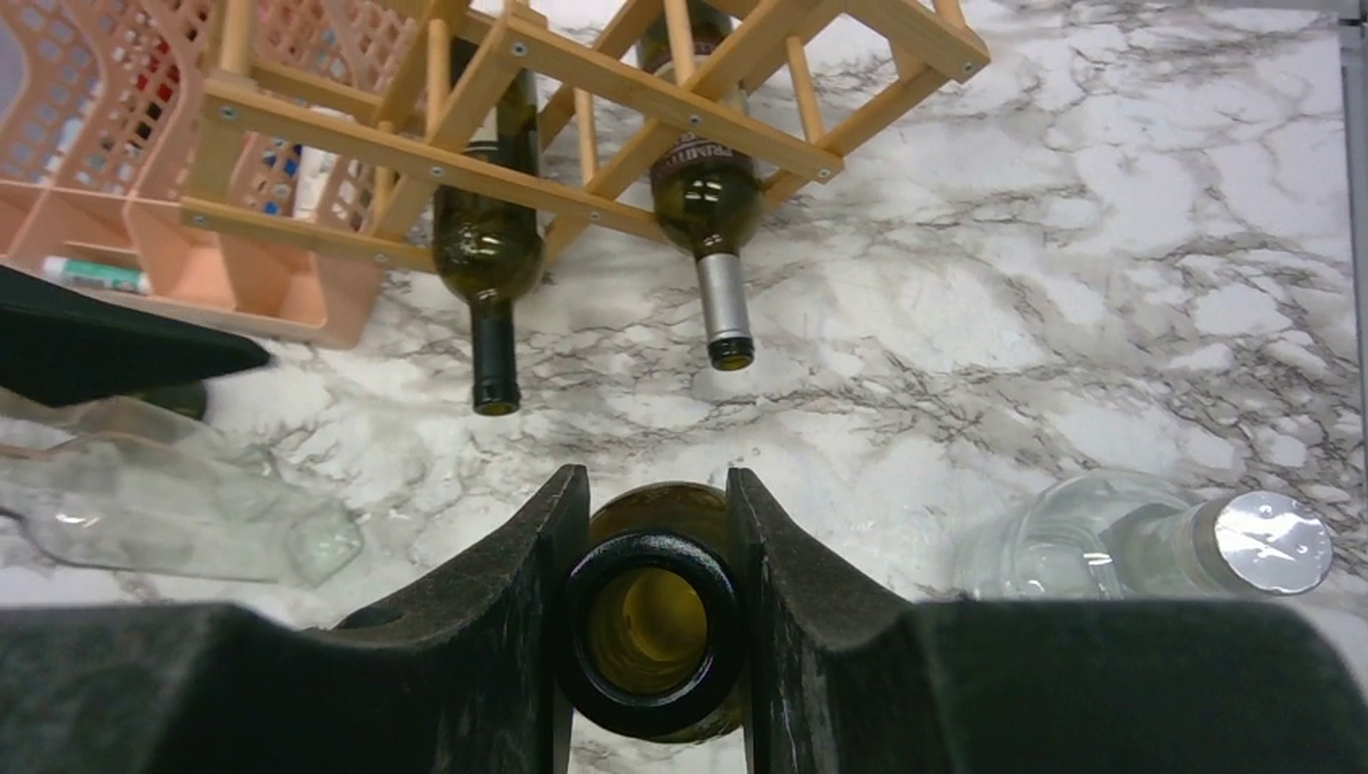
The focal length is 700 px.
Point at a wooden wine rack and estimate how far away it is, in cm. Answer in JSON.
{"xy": [383, 141], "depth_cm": 37.9}
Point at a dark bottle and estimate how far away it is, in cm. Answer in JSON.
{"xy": [486, 233], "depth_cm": 44.9}
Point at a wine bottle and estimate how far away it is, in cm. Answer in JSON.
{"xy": [647, 620], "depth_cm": 11.8}
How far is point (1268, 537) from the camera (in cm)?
21.4
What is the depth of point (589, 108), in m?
0.488
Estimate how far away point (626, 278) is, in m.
0.544
